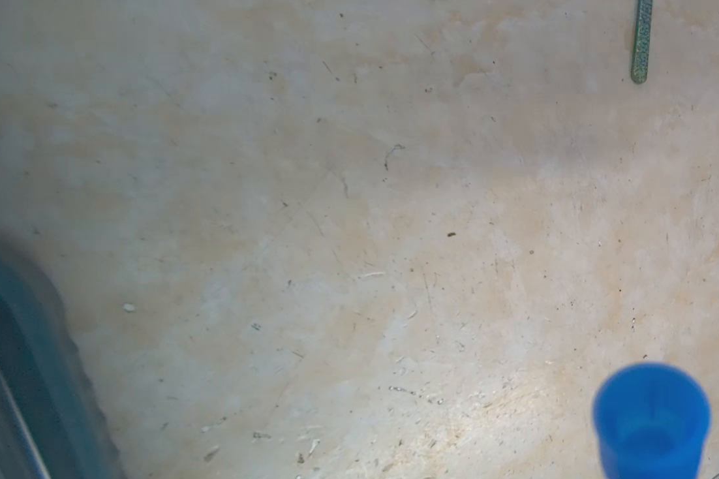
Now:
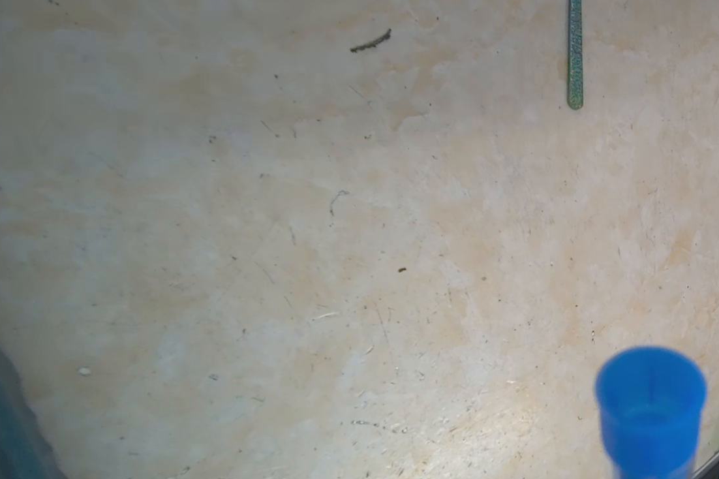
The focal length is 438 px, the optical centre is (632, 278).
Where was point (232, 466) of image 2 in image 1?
[268, 421]
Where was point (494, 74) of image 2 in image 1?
[559, 36]
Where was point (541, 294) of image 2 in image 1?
[587, 275]
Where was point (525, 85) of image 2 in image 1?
[590, 52]
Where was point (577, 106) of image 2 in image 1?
[640, 79]
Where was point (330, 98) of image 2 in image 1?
[393, 45]
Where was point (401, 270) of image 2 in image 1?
[450, 235]
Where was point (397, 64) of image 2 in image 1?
[463, 16]
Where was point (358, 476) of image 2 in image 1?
[391, 443]
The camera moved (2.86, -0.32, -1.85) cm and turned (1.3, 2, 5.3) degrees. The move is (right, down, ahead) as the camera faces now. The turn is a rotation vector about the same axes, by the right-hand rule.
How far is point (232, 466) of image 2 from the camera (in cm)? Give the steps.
Match in image 1: (268, 421)
Lens distortion: small, but non-square pixels can throw off triangulation
Depth by eye ≈ 24.7 cm
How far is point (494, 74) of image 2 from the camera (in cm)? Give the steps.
Match in image 1: (559, 36)
Lens distortion: small, but non-square pixels can throw off triangulation
Depth by eye ≈ 33.6 cm
